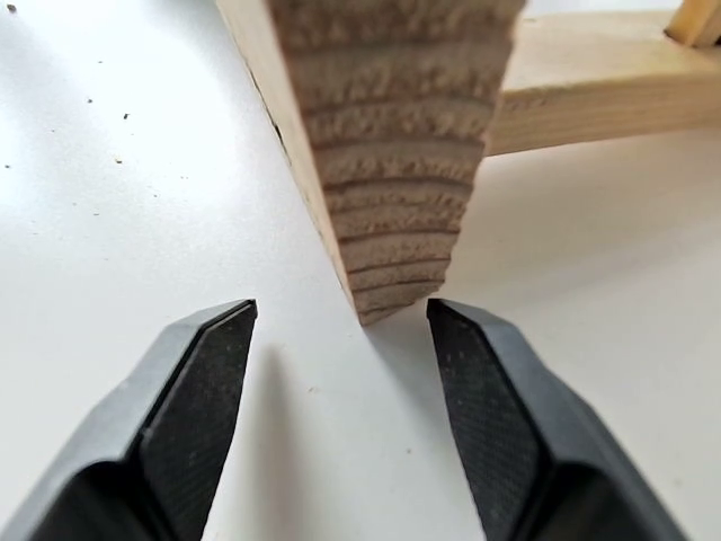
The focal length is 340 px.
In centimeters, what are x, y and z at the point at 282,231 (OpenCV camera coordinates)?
(-2.6, -2.0, 12.1)

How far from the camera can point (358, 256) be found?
74 millimetres

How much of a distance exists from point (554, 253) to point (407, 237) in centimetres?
6.5

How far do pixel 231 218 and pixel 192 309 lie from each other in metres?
0.037

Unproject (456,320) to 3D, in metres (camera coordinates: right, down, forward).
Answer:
(0.025, 0.008, 0.083)

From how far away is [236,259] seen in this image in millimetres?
115

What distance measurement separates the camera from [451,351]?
0.288ft

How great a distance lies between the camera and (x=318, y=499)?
0.274 feet

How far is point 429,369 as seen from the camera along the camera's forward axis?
9.7 centimetres

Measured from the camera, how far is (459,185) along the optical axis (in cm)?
6.4

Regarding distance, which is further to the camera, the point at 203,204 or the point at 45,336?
the point at 203,204

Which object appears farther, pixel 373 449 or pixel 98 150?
pixel 98 150

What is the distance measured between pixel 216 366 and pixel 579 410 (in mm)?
70

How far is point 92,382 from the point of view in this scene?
9.4 centimetres

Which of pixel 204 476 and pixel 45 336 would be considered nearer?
pixel 204 476

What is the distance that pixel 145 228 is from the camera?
122mm

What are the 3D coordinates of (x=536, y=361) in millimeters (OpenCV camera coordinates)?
(33, 13, 63)

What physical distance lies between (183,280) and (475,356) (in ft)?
0.300

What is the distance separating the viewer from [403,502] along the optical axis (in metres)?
0.082

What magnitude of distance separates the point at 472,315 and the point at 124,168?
14.2 centimetres

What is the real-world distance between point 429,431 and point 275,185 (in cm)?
10.0

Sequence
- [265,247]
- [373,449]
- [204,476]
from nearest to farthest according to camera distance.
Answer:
1. [204,476]
2. [373,449]
3. [265,247]

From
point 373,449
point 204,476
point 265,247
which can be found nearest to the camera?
point 204,476
